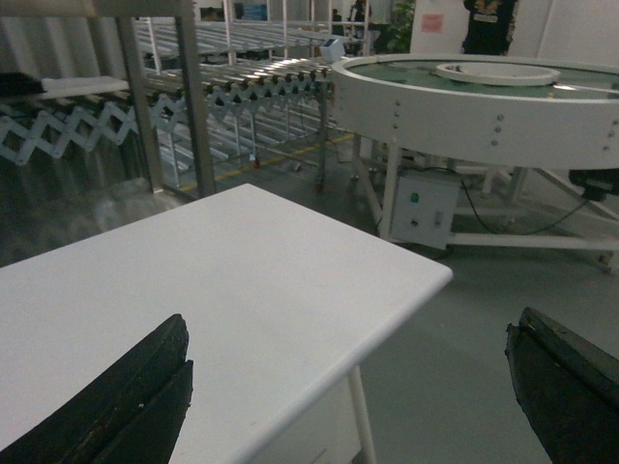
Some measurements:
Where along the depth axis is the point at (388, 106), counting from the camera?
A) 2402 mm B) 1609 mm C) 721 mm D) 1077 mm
B
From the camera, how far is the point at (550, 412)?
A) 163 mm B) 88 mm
B
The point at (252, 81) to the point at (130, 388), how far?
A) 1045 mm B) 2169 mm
B
